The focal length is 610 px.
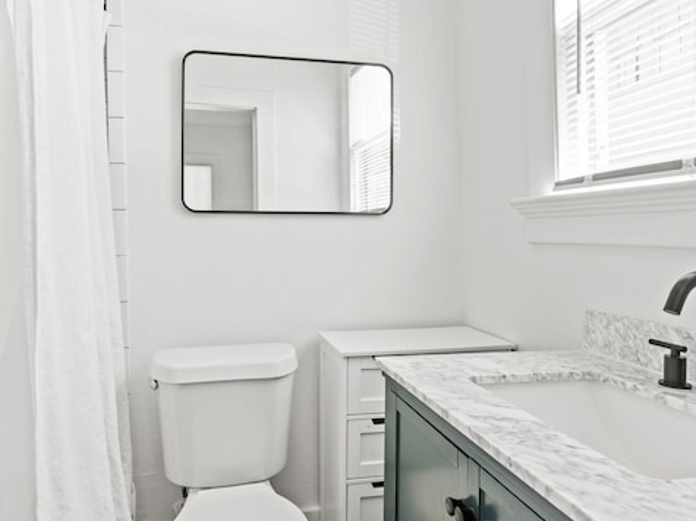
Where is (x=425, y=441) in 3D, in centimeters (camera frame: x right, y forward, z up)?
(16, 126, -37)

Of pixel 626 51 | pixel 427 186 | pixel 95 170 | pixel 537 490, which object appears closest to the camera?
pixel 537 490

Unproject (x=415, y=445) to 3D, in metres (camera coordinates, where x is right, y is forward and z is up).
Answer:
(0.15, 1.33, -0.40)

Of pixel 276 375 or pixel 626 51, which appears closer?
pixel 626 51

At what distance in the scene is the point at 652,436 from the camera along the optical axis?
1.17 metres

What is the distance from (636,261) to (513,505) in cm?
77

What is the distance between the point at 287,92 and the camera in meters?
2.27

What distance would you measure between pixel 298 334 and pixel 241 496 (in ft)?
2.11

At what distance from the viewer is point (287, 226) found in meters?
2.29

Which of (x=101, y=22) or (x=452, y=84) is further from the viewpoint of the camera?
(x=452, y=84)

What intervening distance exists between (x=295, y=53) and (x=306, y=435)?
1.45 m

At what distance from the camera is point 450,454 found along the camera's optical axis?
113 cm

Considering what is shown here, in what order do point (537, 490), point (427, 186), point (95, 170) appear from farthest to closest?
point (427, 186), point (95, 170), point (537, 490)

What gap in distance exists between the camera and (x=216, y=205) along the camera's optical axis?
221 cm

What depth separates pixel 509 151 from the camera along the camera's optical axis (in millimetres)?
2066

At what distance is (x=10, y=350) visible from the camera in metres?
1.44

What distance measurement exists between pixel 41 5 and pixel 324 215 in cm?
116

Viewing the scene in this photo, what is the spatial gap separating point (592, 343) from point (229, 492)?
1.16 m

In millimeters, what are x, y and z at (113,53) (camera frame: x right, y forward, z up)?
(-806, 2119, 714)

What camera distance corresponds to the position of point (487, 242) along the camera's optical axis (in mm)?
2240

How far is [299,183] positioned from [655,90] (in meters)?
1.26

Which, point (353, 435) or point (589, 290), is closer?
point (589, 290)

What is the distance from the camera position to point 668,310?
1033 mm
